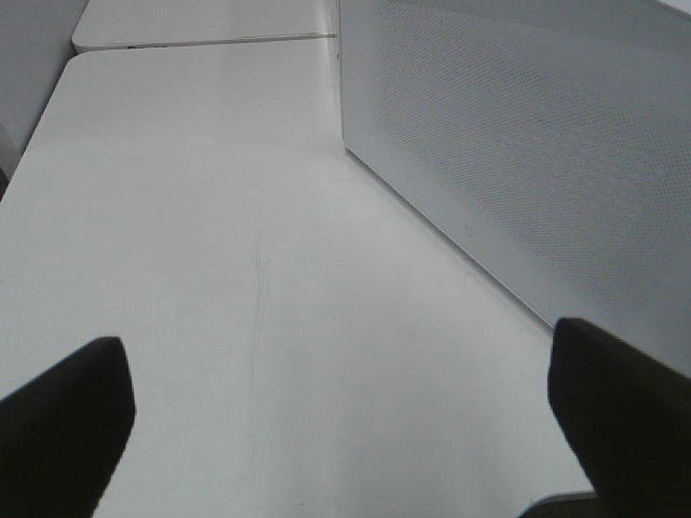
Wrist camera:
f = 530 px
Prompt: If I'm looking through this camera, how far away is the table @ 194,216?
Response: Approximately 49.9 centimeters.

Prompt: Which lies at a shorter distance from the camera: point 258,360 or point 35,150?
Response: Point 258,360 is closer.

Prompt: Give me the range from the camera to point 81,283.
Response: Roughly 45.4 centimeters.

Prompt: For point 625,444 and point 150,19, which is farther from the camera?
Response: It's point 150,19.

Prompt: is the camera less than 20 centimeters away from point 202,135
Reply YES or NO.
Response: NO

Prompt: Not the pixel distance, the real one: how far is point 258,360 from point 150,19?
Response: My estimate is 55.9 centimeters.

